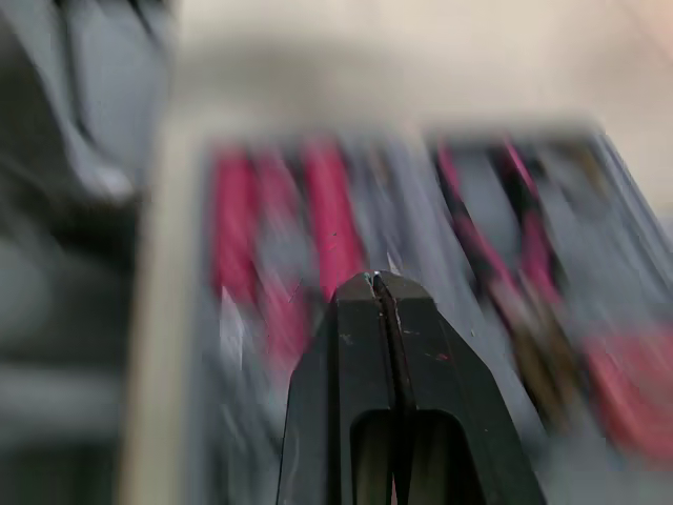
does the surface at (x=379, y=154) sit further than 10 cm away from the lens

yes

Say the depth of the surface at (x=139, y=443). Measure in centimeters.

about 17.9 cm

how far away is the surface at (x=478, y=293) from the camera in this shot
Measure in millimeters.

about 201 mm

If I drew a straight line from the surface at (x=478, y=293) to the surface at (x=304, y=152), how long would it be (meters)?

about 0.125 m

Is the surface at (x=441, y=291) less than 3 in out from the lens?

no

